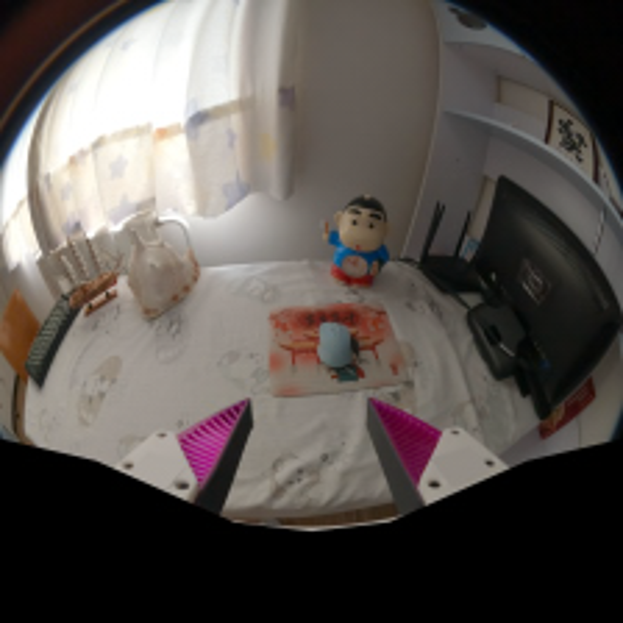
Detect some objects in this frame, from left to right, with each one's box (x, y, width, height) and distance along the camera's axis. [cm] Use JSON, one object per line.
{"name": "white ceramic pitcher", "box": [122, 211, 78, 109], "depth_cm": 45.2}
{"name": "red printed placemat", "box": [270, 303, 136, 95], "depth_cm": 43.6}
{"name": "light blue computer mouse", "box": [317, 323, 36, 44], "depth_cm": 43.5}
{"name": "cartoon boy figurine", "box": [323, 195, 66, 91], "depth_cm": 48.2}
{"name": "black wireless router", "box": [417, 203, 64, 89], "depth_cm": 63.6}

